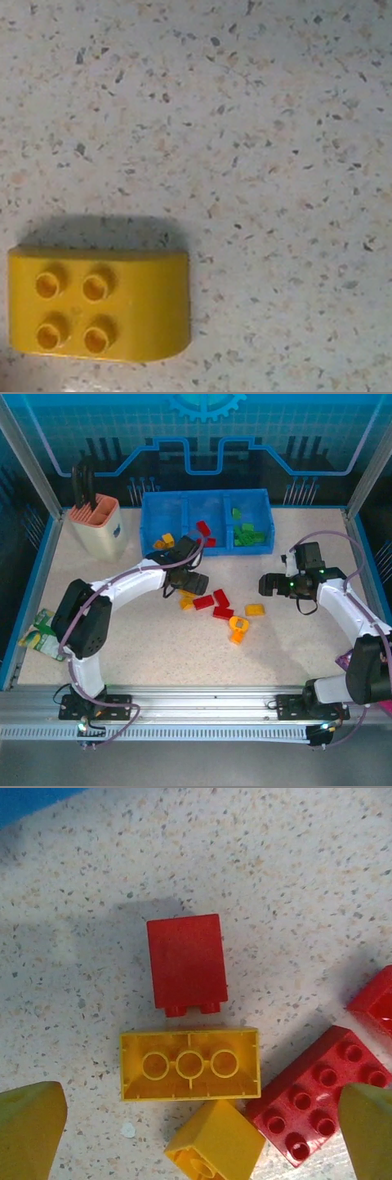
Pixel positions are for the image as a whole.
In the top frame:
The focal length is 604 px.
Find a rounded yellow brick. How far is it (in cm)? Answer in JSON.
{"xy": [99, 303], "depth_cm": 18.6}
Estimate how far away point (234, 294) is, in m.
0.20
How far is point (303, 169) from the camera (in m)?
0.19
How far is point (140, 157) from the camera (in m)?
0.20
